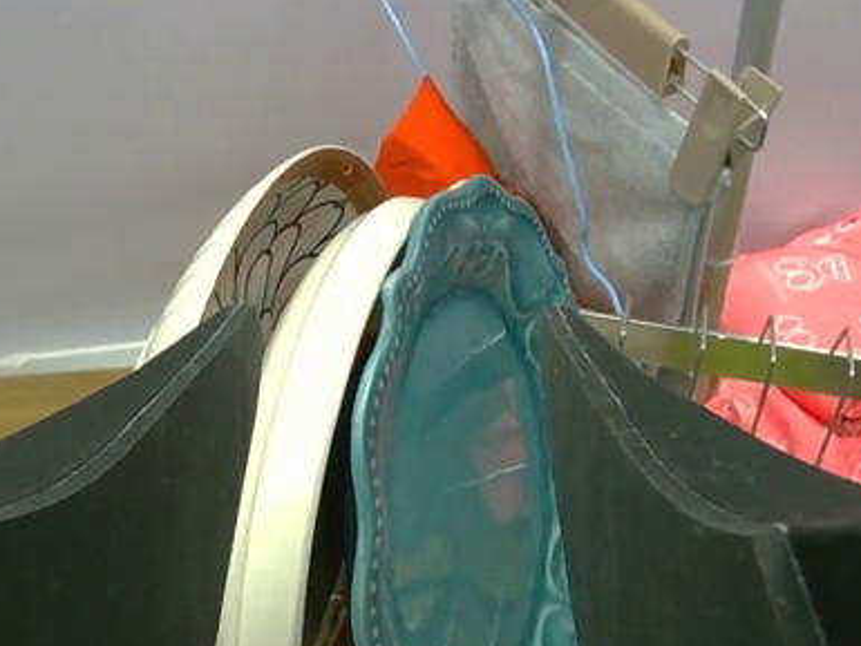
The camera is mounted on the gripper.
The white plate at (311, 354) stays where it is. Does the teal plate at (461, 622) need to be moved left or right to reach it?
left
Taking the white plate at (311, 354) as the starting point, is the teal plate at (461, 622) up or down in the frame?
down
